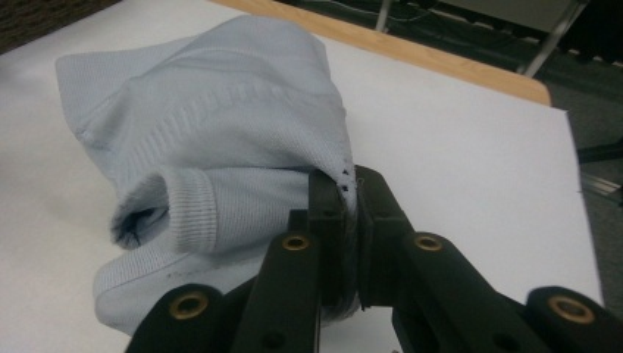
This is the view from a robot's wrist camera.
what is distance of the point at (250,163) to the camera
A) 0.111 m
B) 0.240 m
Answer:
A
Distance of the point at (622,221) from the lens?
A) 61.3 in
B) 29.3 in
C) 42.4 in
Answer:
C
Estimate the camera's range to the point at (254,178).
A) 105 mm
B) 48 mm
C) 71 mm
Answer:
A
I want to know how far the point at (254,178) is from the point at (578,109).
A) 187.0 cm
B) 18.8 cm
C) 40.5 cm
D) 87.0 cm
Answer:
A
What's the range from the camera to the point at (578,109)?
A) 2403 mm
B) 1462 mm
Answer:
B
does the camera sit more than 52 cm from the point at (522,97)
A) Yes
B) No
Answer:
B
